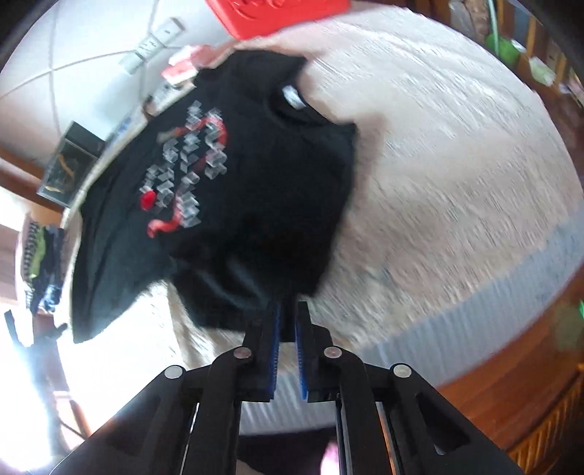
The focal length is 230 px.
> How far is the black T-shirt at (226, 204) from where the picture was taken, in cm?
Its depth is about 21.9 cm.
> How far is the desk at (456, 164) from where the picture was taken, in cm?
Its depth is about 15.0 cm.
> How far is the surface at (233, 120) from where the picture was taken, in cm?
Its depth is about 24.9 cm.
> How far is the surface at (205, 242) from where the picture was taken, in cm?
Its depth is about 21.8 cm.
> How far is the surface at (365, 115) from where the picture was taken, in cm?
Its depth is about 19.4 cm.
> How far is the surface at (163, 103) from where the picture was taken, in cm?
Its depth is about 38.9 cm.
